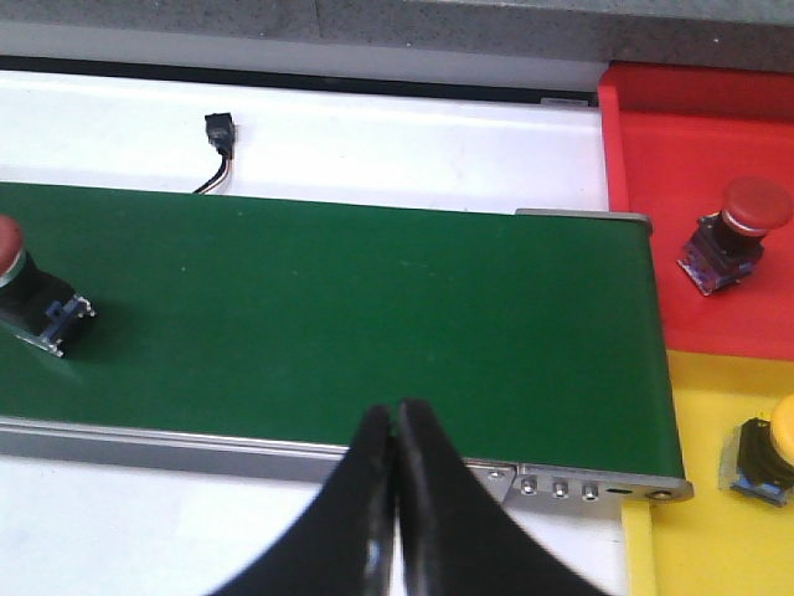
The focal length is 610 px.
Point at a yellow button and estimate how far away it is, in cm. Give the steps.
Location: (782, 427)
Edges: (782, 400), (782, 457)
Size in the image = 457 - 400 = 57 px
True size ≈ 2.6 cm
Depth = focal length × true size / size in the image = 610 × 2.6 / 57 = 27.8 cm
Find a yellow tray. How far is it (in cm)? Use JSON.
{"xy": [723, 543], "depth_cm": 32.5}
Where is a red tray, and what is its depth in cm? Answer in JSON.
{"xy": [687, 130], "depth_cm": 48.5}
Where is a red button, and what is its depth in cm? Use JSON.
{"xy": [759, 205], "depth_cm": 35.0}
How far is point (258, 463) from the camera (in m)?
0.320
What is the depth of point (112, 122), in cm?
50.6
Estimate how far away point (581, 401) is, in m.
0.300
